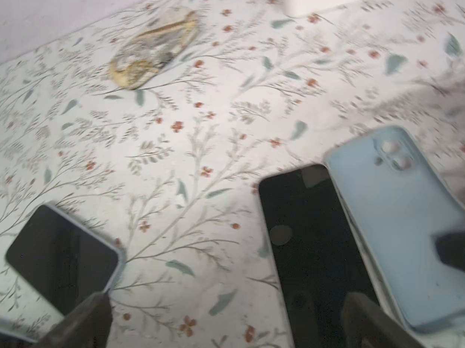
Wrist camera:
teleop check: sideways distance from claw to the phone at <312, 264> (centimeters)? 7.4 centimeters to the right
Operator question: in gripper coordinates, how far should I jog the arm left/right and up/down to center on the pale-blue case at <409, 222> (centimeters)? 15.3 centimeters to the right, then 4.4 centimeters down
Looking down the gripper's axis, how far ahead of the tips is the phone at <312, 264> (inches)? About 3.6 inches
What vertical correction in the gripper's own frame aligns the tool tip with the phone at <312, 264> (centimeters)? 7.8 centimeters down
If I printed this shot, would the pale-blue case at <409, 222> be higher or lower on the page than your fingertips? Higher
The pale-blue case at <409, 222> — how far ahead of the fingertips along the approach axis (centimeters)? About 10.1 centimeters
